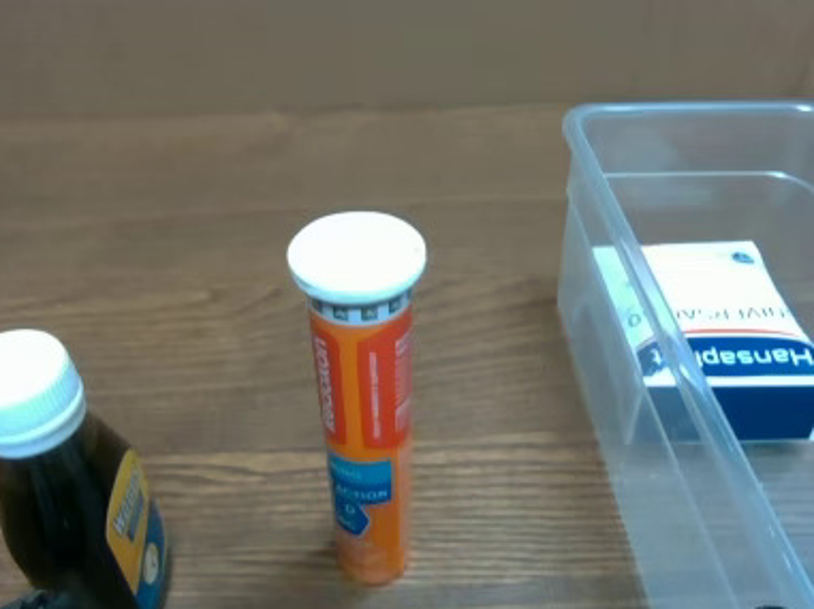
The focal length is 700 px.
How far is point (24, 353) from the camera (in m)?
0.180
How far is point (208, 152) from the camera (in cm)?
51.3
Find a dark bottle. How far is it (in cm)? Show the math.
Position in the image: (84, 531)
Edge pixels: (0, 516), (139, 461)
Size in pixels = sqrt((139 - 0)^2 + (516 - 461)^2) = 149 px
Real size: about 4.3 cm
Depth = focal length * real size / size in pixels = 700 * 4.3 / 149 = 20.2 cm
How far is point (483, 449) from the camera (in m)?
0.302
